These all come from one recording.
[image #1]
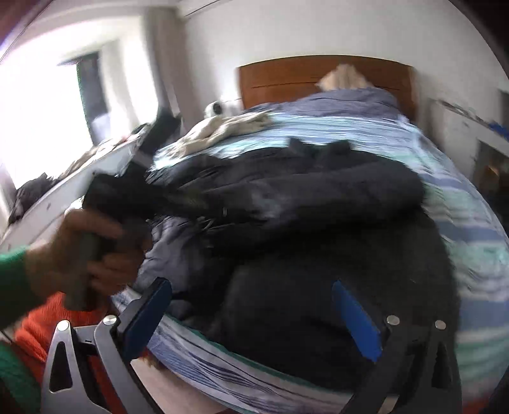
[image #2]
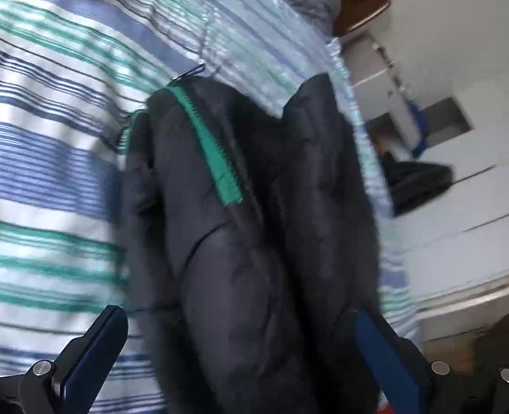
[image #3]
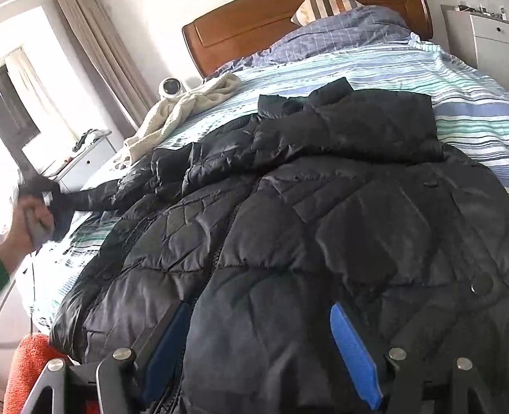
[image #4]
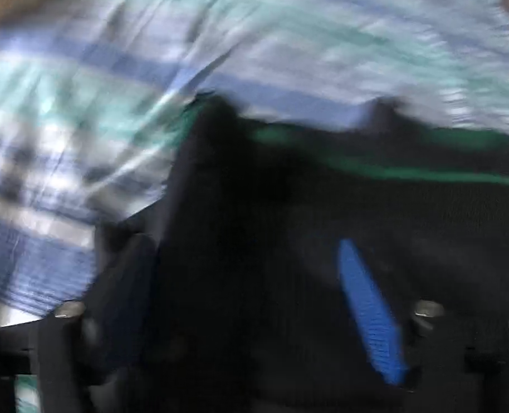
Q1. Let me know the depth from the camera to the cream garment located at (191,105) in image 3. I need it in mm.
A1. 867 mm

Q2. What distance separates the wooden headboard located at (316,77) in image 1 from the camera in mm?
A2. 1337 mm

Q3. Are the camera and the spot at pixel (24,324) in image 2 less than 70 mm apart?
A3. no

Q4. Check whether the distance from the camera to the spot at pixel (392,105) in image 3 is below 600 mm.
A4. yes

